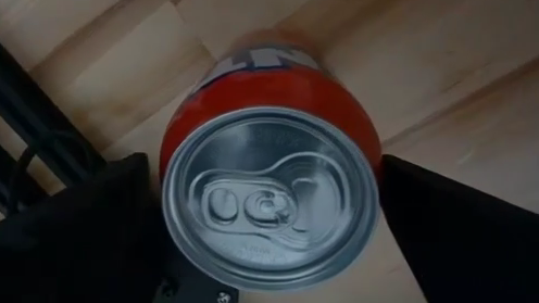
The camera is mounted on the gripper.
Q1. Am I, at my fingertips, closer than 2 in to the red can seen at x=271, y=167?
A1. Yep.

